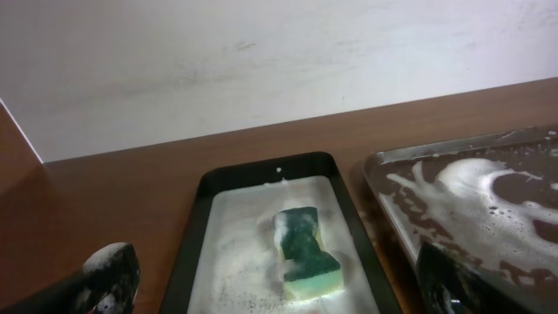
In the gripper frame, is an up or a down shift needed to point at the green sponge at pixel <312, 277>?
In gripper coordinates, the vertical direction toward the green sponge at pixel <312, 277> is down.
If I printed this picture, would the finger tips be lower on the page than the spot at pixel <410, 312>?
No.
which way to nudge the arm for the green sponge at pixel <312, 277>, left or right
That's right.
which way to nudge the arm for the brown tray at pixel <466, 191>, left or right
That's right.
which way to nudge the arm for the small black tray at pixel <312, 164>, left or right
That's right.
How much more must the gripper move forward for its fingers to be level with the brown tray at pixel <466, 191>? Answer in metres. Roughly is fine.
Around 0.22 m forward.
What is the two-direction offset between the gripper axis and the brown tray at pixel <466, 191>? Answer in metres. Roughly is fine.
To center the brown tray at pixel <466, 191> on the tool axis, the gripper moves 0.23 m right and 0.12 m down.
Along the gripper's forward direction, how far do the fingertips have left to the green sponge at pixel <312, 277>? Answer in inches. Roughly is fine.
Roughly 4 in.
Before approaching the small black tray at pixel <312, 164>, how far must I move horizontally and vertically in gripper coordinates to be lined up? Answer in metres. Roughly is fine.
Move the gripper 0.05 m right and 0.12 m down.
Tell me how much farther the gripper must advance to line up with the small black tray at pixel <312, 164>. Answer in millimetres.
295 mm forward.
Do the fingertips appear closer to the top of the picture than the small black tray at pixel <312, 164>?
No.
